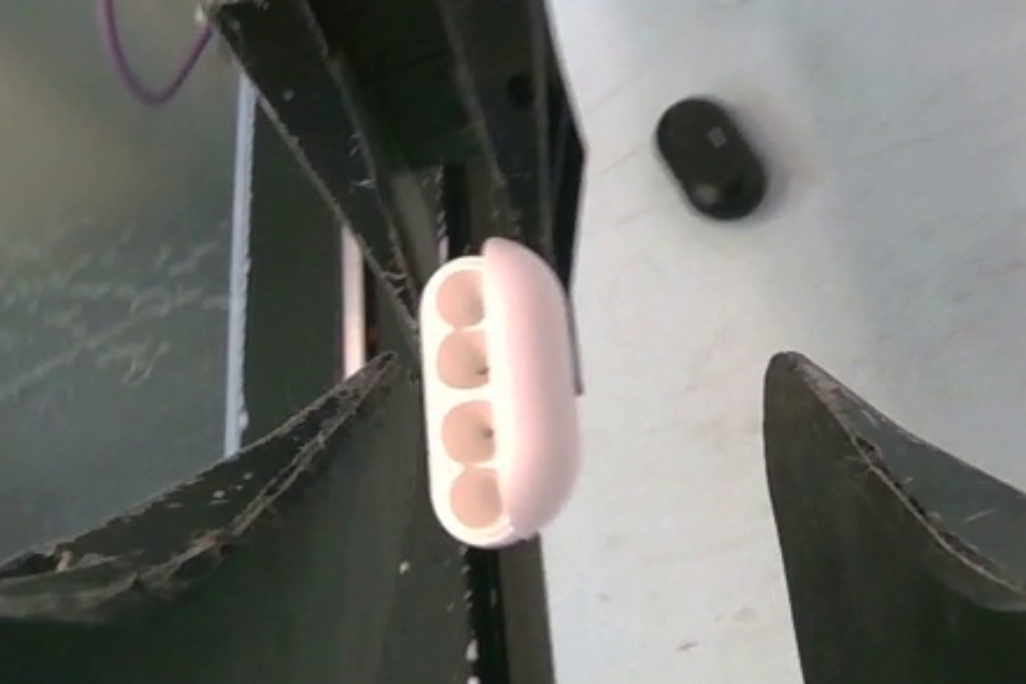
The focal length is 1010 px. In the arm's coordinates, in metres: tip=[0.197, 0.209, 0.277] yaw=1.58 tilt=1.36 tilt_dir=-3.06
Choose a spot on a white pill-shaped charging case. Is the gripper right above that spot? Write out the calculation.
White pill-shaped charging case: at (499, 371)
Spot straight below the gripper: (833, 603)
Offset right in the image: about -0.042 m
Offset up in the image: about 0.025 m
Image right, in the arm's axes = (cos(yaw), sin(yaw)) = (cos(1.58), sin(1.58)) = (-0.009, 1.000)
Image up, in the arm's axes = (-sin(yaw), cos(yaw)) = (-1.000, -0.009)
Move = offset right * image right + offset up * image up = -0.042 * (-0.009, 1.000) + 0.025 * (-1.000, -0.009) = (-0.025, -0.042) m
Goal = tip + move = (0.197, 0.209) + (-0.025, -0.042) = (0.172, 0.167) m
Distance to move = sqrt((-0.025)^2 + (-0.042)^2) = 0.049 m
Lined up (within 0.02 m)? 0.049 >= 0.02, so no
